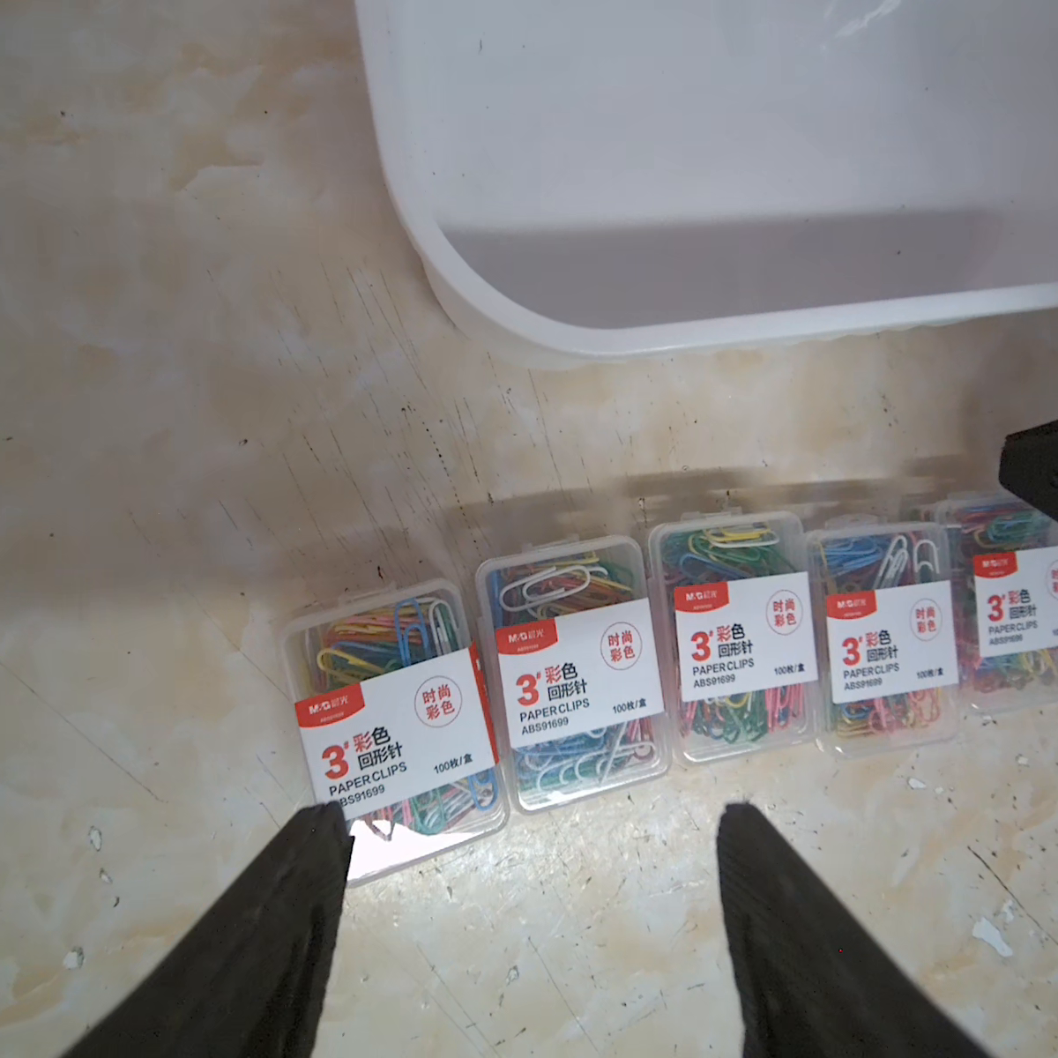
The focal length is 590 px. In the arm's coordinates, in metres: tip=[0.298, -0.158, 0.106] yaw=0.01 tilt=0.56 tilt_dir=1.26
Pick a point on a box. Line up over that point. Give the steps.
Box: pixel (765, 183)
Spot straight below the gripper: (469, 721)
Offset right in the image ≈ 0.104 m
Offset up in the image ≈ 0.163 m
Image right, in the arm's axes = (cos(yaw), sin(yaw)) = (cos(0.01), sin(0.01)) = (1.000, 0.010)
Image up, in the arm's axes = (-sin(yaw), cos(yaw)) = (-0.010, 1.000)
Move = offset right × image right + offset up × image up = 0.104 × (1.000, 0.010) + 0.163 × (-0.010, 1.000) = (0.102, 0.164) m
Target = tip + move = (0.298, -0.158) + (0.102, 0.164) = (0.400, 0.006) m
Length of the move = √(0.102² + 0.164²) = 0.193 m
Lined up before moving (within 0.02 m)? 0.193 ≥ 0.02, so no
